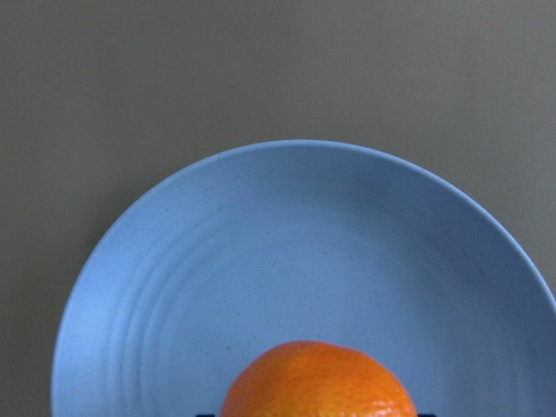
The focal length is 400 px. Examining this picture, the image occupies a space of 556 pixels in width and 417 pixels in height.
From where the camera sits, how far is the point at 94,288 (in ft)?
0.62

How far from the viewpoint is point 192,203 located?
189 millimetres

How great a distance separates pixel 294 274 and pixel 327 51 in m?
0.11

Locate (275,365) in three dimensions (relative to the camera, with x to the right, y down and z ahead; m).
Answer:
(-0.001, 0.057, 0.144)

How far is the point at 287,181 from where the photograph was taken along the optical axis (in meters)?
0.19

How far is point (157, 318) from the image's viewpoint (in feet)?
0.67

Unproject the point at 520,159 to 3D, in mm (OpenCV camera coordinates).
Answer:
(115, -23, 190)

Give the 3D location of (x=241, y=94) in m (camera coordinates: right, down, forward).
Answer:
(-0.019, -0.059, 0.211)

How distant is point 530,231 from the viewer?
188 millimetres

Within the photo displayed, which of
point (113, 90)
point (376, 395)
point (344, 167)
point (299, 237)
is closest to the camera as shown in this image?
point (376, 395)

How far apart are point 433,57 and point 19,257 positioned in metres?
0.25

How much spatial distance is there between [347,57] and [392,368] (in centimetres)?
15.4

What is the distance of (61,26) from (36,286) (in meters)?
0.15

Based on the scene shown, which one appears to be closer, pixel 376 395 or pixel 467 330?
pixel 376 395

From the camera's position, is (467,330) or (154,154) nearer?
(467,330)

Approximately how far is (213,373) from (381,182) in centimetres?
12.6

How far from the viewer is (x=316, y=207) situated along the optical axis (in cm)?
19.3

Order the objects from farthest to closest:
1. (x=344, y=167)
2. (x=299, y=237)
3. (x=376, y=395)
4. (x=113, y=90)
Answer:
1. (x=113, y=90)
2. (x=299, y=237)
3. (x=344, y=167)
4. (x=376, y=395)

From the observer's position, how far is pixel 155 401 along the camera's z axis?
0.664ft

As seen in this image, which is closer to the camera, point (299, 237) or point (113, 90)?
point (299, 237)

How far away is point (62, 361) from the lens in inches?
7.42

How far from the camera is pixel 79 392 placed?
0.627ft

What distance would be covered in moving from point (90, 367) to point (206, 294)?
2.52 inches
